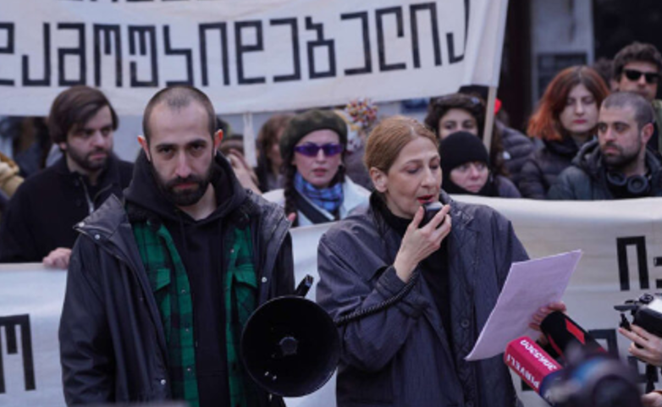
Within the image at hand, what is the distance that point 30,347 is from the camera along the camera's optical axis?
5.32 metres

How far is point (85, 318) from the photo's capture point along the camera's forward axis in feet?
13.2

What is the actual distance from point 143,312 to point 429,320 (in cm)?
95

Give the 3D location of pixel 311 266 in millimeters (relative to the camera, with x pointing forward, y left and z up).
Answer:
(5594, 90, -287)

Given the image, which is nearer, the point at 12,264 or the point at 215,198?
the point at 215,198

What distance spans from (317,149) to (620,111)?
4.88 ft

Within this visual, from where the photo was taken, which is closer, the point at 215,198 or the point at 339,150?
the point at 215,198

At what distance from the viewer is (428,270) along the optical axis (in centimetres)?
428

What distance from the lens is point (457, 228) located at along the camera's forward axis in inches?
167

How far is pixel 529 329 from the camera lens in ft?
13.7

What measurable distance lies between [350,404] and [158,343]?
698mm

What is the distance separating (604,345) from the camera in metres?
5.37

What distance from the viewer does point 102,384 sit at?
405 centimetres

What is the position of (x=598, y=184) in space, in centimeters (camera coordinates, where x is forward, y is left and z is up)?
(596, -129, 9)

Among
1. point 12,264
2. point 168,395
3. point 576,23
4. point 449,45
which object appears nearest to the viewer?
point 168,395

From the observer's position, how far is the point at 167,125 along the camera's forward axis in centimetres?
411

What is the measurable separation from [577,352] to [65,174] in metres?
4.12

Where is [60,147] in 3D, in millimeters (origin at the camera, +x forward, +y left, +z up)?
(6204, 1354, 280)

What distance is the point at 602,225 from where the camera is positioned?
542cm

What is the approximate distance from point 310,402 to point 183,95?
5.52ft

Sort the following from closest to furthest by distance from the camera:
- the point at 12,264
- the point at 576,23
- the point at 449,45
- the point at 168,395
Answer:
the point at 168,395 < the point at 12,264 < the point at 449,45 < the point at 576,23

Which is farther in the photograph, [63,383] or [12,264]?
[12,264]

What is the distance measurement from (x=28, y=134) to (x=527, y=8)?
205 inches
